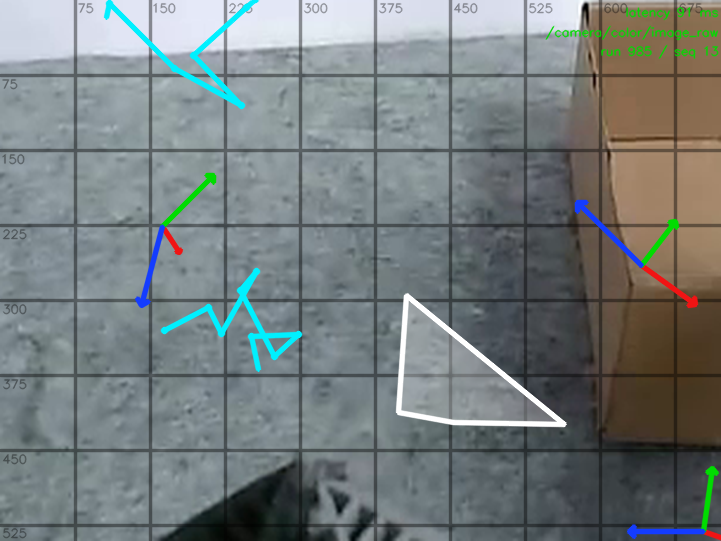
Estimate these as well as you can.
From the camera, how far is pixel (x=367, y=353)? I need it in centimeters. 29.8 cm
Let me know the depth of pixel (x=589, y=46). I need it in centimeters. 32.6 cm
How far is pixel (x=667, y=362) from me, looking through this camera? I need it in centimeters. 24.3 cm
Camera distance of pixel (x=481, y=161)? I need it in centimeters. 37.4 cm
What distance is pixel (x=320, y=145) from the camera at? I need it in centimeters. 38.9 cm
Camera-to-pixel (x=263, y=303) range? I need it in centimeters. 31.8 cm
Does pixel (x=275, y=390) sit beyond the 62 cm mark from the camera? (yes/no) no
